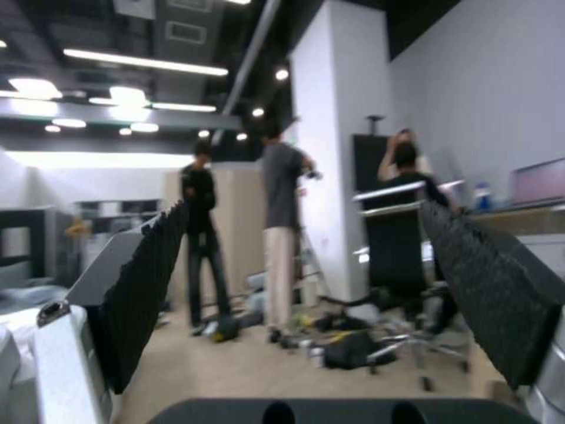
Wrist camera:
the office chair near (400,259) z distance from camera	6.2 ft
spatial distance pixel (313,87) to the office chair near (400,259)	10.8 ft
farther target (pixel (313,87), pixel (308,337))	Pixel (313,87)
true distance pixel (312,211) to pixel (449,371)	9.7 ft
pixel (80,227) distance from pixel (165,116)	9.7 ft
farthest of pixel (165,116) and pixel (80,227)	Pixel (165,116)
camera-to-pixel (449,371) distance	6.1 ft
